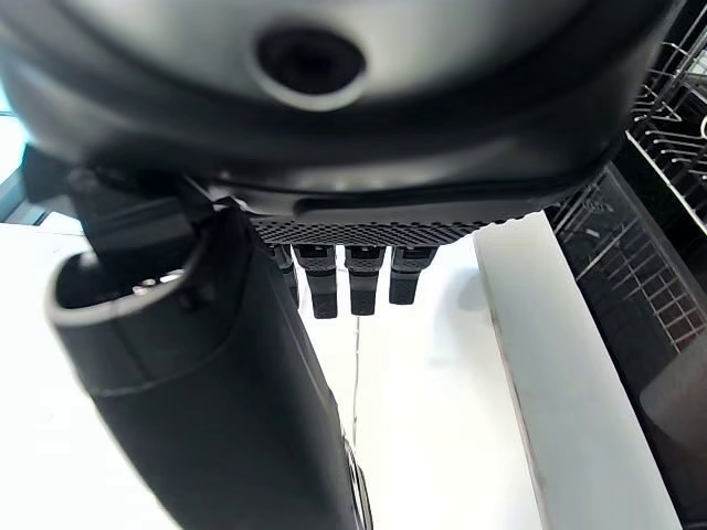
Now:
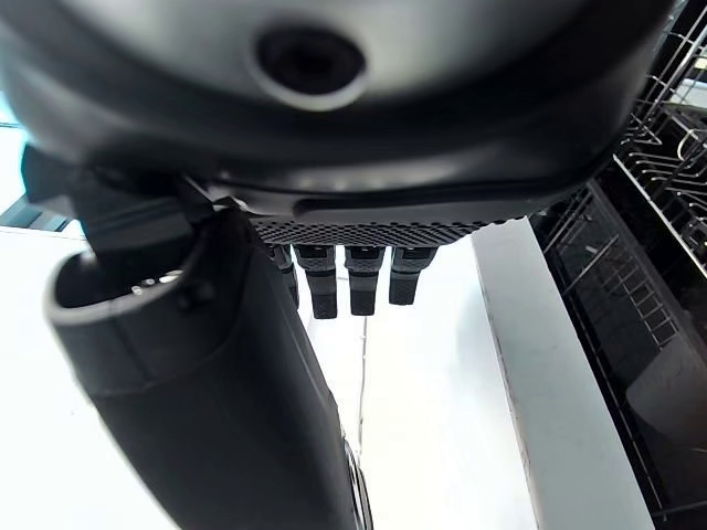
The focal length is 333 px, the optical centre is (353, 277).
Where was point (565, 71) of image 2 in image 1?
on the gripper
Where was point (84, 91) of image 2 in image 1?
on the gripper
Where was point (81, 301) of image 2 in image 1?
on the gripper
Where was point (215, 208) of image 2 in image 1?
on the gripper
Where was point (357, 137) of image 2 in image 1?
on the gripper
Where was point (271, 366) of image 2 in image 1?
on the gripper
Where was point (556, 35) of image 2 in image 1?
on the gripper
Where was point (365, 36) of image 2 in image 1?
moved
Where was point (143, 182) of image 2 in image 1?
on the gripper
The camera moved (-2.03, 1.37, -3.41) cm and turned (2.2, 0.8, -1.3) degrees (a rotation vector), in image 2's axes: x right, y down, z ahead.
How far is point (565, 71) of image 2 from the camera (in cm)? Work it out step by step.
Same point in image 1: it moves with the camera, so can't triangulate
Depth ≈ 4.7 cm
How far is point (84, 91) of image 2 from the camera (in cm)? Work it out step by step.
Same point in image 1: it moves with the camera, so can't triangulate
Depth ≈ 4.4 cm
